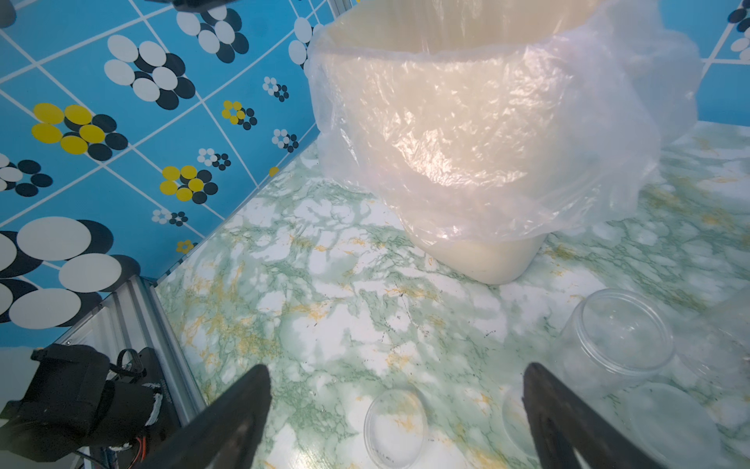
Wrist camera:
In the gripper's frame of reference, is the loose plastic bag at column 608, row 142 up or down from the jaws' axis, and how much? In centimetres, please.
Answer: 6.7cm up
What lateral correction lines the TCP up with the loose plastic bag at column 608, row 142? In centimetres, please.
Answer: 10.3cm right
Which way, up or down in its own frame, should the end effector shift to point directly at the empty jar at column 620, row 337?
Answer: down
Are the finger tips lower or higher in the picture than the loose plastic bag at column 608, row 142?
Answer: lower
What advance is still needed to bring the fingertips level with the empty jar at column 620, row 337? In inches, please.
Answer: about 2.8in
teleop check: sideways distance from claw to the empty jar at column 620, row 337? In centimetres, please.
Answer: 15.9cm right
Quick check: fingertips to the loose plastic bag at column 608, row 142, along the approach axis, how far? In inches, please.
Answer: about 2.7in
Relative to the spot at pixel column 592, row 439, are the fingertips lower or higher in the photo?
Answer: higher
